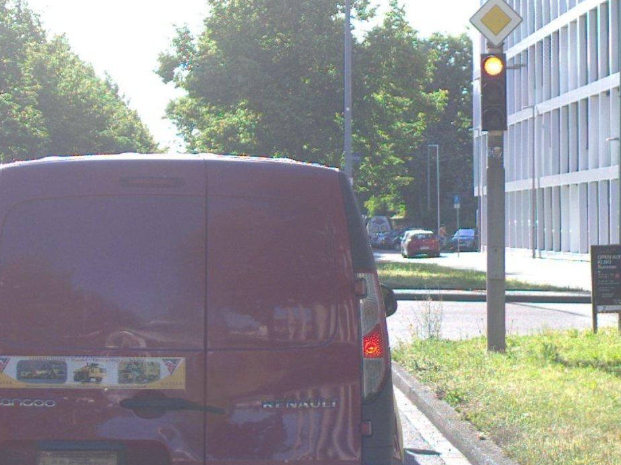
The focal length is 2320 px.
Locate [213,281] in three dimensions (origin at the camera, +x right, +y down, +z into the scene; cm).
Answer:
(-34, 17, 819)

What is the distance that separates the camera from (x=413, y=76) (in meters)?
67.5

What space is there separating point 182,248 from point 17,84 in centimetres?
6159

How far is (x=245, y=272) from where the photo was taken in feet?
27.0

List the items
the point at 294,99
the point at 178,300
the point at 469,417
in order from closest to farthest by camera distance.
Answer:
the point at 178,300
the point at 469,417
the point at 294,99

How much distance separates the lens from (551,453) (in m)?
13.9

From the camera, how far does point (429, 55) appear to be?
221ft

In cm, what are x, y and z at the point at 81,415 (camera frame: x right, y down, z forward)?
(-81, 65, 819)

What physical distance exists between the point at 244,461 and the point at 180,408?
11.7 inches

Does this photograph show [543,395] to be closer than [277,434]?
No

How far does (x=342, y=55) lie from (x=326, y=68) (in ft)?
2.68

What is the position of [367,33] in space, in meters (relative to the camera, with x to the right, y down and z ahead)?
(1.67, -5.72, 66.91)

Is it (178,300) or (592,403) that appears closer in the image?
(178,300)

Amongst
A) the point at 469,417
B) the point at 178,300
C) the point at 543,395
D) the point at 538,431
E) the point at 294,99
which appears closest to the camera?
the point at 178,300

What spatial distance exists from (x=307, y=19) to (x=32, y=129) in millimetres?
14329

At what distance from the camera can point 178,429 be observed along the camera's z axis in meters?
8.20

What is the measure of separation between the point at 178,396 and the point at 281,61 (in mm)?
59872

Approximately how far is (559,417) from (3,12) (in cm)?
5410

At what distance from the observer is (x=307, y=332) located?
8.26 m

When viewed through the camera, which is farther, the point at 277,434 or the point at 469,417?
the point at 469,417

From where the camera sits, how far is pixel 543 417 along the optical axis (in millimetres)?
16459

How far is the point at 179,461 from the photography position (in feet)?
26.9

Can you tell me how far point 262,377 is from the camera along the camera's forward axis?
822cm
